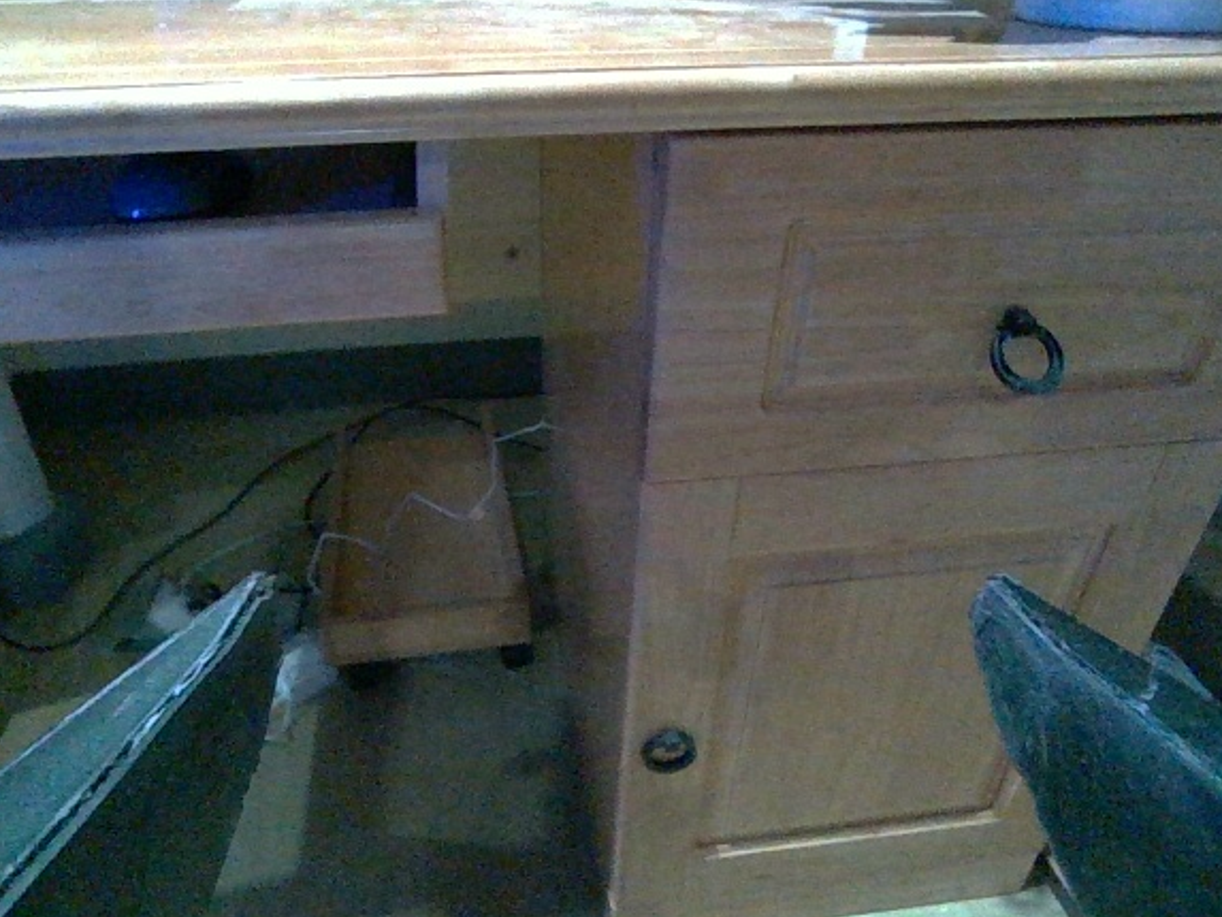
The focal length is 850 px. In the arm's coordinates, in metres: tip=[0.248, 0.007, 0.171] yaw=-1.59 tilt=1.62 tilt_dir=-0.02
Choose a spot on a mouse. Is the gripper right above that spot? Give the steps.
Mouse: pixel (182, 184)
Going straight down, the gripper lands at: (617, 607)
Offset right in the picture ≈ -0.171 m
Offset up in the picture ≈ 0.302 m
Picture right, in the arm's axes = (cos(yaw), sin(yaw)) = (cos(-1.59), sin(-1.59)) = (-0.019, -1.000)
Picture up, in the arm's axes = (-sin(yaw), cos(yaw)) = (1.000, -0.019)
Move = offset right × picture right + offset up × picture up = -0.171 × (-0.019, -1.000) + 0.302 × (1.000, -0.019) = (0.305, 0.165) m
Target = tip + move = (0.248, 0.007) + (0.305, 0.165) = (0.553, 0.172) m
Length of the move = √(0.305² + 0.165²) = 0.347 m
Lined up (within 0.02 m)? 0.347 ≥ 0.02, so no
